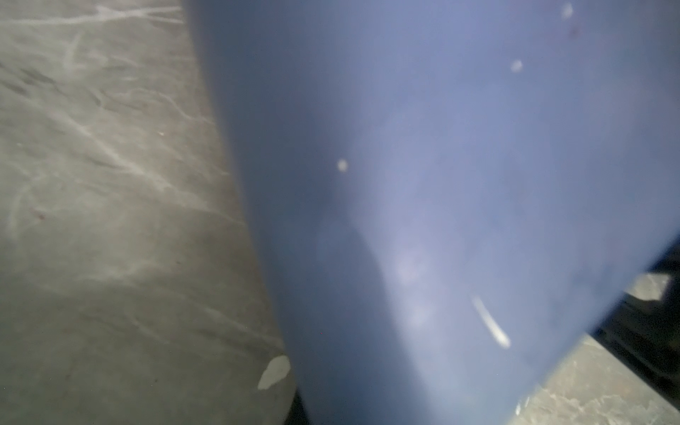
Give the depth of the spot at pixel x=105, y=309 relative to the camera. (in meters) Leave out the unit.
0.077
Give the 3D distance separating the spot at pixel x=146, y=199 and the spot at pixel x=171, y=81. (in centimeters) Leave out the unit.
4.3
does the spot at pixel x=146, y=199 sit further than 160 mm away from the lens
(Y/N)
N.
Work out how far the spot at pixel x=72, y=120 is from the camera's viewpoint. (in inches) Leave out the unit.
3.1
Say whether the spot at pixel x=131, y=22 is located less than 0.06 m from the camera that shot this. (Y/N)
N.
